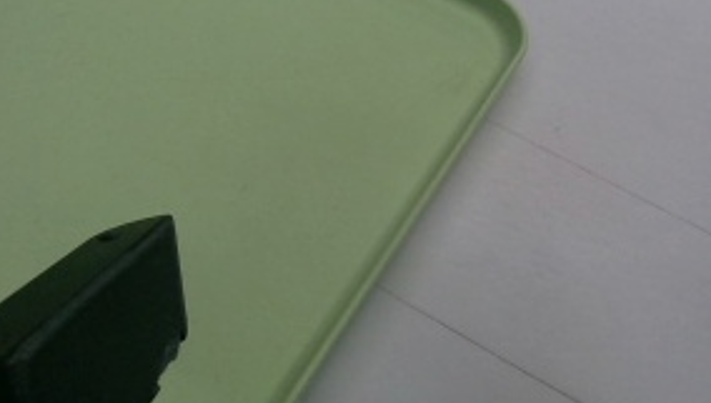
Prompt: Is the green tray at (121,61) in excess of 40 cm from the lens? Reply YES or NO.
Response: NO.

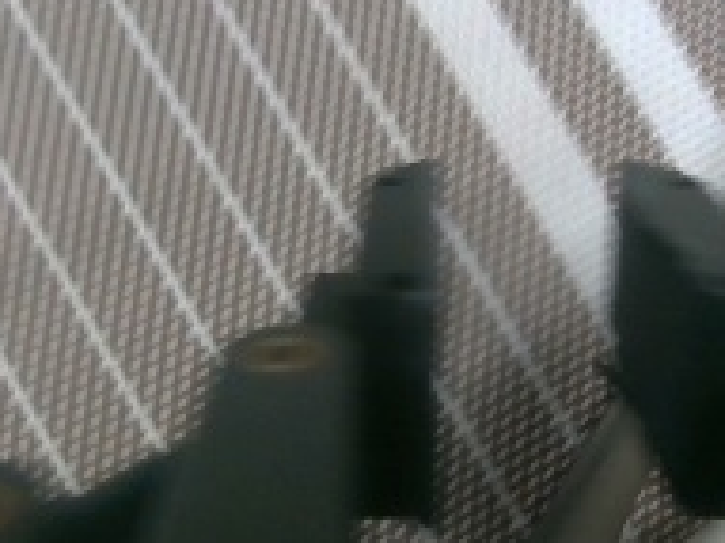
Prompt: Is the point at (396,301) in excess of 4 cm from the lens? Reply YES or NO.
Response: YES.

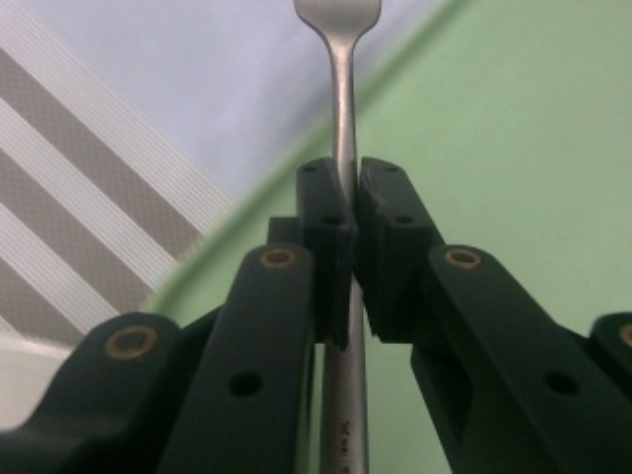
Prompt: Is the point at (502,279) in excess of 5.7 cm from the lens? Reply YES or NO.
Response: YES.

